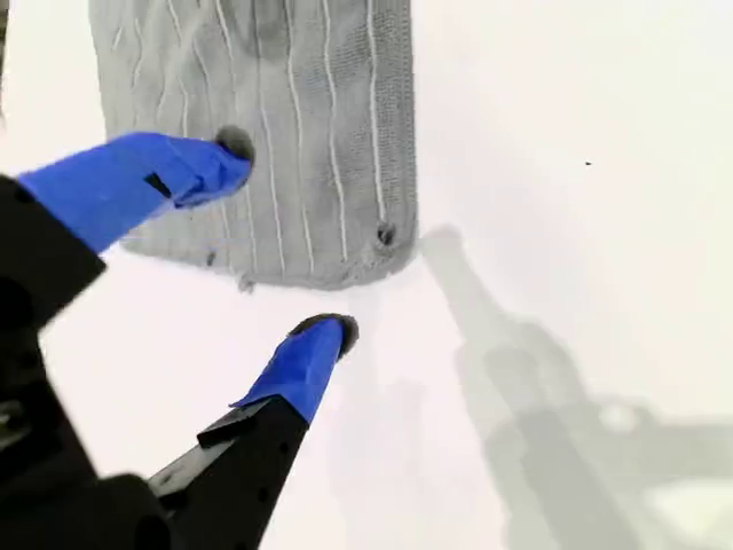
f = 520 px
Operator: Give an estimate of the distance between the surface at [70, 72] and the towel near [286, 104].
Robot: Approximately 328 mm.
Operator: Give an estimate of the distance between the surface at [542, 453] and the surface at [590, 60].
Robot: Approximately 140 mm.
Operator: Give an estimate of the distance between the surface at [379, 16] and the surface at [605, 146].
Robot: Approximately 114 mm.
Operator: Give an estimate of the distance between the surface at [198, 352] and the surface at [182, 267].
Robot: Approximately 65 mm.
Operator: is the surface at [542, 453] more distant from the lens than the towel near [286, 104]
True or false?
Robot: false
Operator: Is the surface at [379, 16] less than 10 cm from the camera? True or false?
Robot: false
